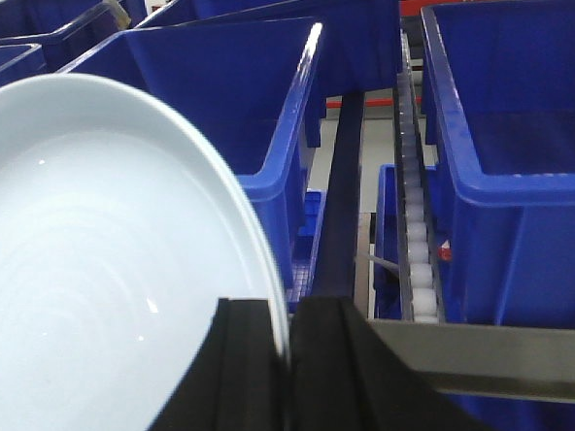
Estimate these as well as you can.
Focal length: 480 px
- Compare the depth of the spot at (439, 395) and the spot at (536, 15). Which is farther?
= spot at (536, 15)
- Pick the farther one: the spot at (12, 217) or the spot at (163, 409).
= spot at (12, 217)
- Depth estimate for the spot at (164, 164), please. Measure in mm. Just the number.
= 150
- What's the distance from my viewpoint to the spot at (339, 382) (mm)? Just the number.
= 86
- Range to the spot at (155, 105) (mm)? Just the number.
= 136
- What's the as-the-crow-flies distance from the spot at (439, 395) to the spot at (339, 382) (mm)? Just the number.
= 17
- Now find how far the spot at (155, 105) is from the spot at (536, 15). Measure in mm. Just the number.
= 701
